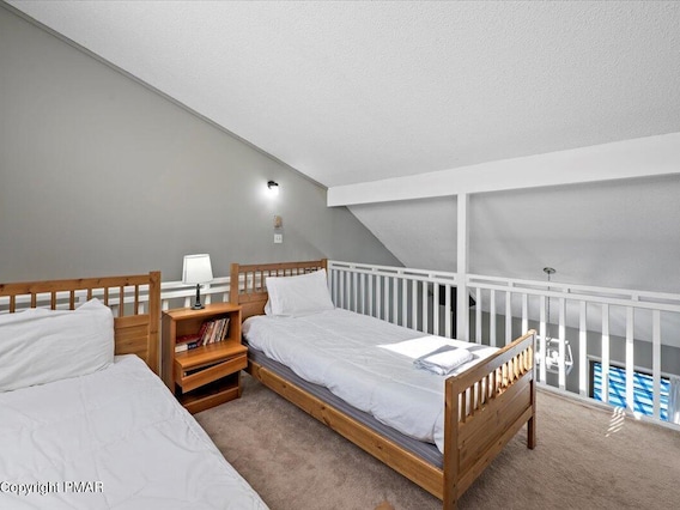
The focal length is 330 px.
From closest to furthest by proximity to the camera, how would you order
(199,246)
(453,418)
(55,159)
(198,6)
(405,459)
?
(453,418) < (405,459) < (198,6) < (55,159) < (199,246)

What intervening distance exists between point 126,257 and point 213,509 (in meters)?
2.76

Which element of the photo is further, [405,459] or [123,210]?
[123,210]

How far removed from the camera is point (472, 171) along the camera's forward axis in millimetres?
3215

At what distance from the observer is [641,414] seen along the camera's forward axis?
250cm

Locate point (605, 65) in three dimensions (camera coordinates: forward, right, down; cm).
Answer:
(190, 151, -108)

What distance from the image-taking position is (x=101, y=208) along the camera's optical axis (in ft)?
9.62

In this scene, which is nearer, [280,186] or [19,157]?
[19,157]

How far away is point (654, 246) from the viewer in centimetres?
310

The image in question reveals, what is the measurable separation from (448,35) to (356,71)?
684mm

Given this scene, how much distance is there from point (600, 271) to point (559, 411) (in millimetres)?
1869

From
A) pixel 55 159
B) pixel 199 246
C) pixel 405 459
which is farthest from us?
pixel 199 246

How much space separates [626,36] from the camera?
5.69ft

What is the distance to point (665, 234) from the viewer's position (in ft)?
9.66

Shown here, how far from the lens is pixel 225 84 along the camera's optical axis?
9.55 ft

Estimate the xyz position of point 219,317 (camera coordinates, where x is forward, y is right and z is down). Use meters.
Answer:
(3.02, -1.12, 0.58)

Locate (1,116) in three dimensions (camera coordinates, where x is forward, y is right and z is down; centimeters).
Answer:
(251, -264, -108)

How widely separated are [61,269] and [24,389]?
4.55ft

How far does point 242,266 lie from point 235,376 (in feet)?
3.45

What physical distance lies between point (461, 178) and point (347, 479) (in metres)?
2.74

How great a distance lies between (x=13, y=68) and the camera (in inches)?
100

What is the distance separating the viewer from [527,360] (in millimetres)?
2137

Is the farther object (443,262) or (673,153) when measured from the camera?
(443,262)
